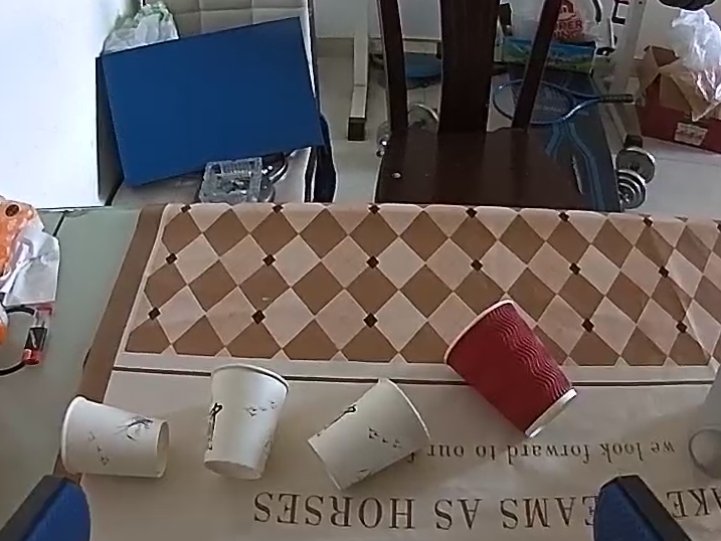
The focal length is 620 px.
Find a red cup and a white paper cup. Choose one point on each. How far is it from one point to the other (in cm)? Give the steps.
Red cup: at (497, 355), depth ~ 56.4 cm
White paper cup: at (374, 432), depth ~ 52.9 cm
Offset in the image plane ~ 13.3 cm
Depth offset = 56.4 - 52.9 = 3.5 cm
Distance = sqrt(offset in the image plane**2 + depth offset**2) = sqrt(13.3**2 + 3.5**2) = 13.8 cm
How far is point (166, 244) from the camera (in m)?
0.77
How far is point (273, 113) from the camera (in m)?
1.32
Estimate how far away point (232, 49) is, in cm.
125.8
